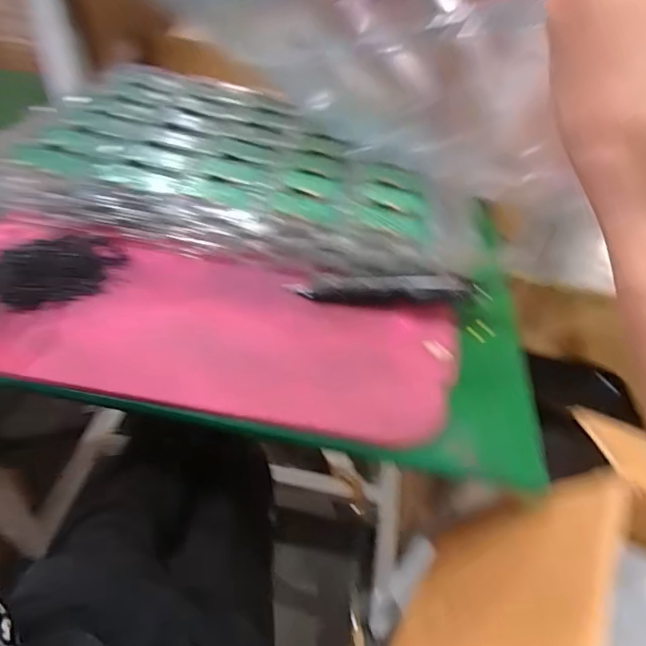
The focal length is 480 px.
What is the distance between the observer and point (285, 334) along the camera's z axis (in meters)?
0.569

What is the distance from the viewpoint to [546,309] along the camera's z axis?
3.960 ft

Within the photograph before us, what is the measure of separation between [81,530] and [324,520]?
0.720 meters

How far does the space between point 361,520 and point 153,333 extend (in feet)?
2.753

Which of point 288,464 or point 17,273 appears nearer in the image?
point 17,273

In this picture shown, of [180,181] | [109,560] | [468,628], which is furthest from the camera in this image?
[180,181]

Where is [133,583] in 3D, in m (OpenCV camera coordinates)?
(-0.198, 0.271, 0.502)

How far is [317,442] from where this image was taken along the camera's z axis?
47.8cm

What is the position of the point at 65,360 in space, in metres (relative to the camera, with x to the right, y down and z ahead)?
(-0.270, 0.039, 0.505)

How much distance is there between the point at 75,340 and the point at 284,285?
0.819 feet

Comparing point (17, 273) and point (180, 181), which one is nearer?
point (17, 273)

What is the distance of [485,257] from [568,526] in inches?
11.91

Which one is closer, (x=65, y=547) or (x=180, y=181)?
(x=65, y=547)

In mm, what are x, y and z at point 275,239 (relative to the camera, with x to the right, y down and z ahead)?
(-61, -107, 617)

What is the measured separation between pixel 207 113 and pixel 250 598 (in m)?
0.743

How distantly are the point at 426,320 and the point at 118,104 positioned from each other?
2.112 feet

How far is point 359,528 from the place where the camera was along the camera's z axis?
116.7cm

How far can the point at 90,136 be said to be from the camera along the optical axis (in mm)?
735

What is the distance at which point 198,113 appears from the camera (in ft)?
2.740

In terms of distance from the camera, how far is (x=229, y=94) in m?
0.908

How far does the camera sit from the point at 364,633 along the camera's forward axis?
3.278ft

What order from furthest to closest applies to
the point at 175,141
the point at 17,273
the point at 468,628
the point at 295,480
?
the point at 295,480 → the point at 175,141 → the point at 17,273 → the point at 468,628

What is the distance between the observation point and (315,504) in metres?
1.195
